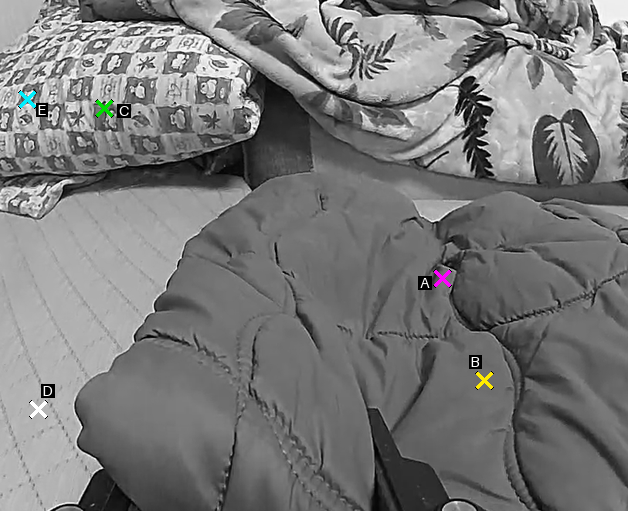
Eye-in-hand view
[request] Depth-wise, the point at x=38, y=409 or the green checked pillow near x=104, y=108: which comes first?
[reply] the point at x=38, y=409
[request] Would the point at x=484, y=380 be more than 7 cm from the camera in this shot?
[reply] yes
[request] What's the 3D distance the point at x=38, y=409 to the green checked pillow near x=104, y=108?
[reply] 43.1 cm
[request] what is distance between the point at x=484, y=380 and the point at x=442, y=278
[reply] 5.2 cm
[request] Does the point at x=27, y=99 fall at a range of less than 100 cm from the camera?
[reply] yes
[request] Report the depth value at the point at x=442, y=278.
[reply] 17.6 cm
